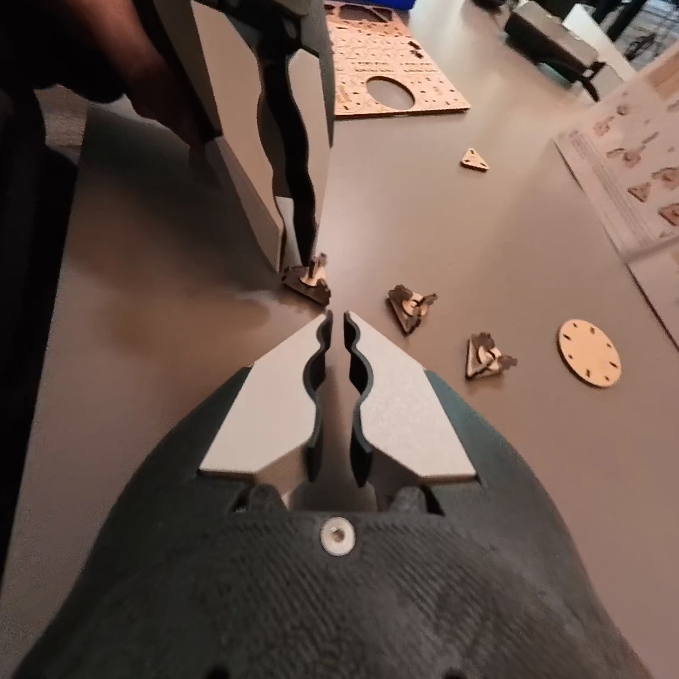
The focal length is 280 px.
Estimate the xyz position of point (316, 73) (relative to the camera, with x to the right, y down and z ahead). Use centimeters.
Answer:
(-1.2, -13.7, 14.6)

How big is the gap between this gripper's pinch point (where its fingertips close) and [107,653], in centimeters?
13.1

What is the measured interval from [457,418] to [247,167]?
0.13 meters

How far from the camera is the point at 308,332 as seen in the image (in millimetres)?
113

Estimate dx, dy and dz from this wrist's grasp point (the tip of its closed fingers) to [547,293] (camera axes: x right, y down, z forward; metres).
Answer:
(0.170, -0.023, 0.080)

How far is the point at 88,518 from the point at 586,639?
164 millimetres

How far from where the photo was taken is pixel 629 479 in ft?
0.60

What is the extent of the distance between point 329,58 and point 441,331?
16.8 cm

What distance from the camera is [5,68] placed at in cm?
13.7

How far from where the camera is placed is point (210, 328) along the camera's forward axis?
0.16 m

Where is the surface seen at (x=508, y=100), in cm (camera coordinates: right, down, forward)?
(20.4, -28.9, 34.4)

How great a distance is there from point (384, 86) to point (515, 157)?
15.5 cm

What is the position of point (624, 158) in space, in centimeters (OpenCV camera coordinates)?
(28.2, -17.9, 28.2)

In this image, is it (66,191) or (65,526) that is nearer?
(65,526)

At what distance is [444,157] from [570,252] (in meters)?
0.15

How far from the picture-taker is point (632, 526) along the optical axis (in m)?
0.17

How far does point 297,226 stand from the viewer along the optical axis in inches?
6.54

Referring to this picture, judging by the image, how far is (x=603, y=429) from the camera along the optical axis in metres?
0.19

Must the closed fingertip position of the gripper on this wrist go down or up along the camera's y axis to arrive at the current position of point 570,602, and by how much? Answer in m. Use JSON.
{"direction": "down", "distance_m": 0.057}

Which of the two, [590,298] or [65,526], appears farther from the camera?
[590,298]

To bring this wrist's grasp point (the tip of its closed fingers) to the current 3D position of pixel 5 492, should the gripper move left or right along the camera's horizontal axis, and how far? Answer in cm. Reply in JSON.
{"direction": "left", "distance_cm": 14.0}

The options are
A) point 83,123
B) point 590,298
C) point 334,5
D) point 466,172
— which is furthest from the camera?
point 334,5

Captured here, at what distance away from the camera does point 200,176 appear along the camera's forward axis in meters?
0.15

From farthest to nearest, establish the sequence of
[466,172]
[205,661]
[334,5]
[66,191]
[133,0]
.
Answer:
[334,5]
[466,172]
[66,191]
[133,0]
[205,661]

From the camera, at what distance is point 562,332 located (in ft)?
0.71

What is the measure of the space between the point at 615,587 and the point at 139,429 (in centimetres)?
26.4

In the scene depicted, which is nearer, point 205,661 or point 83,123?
point 205,661
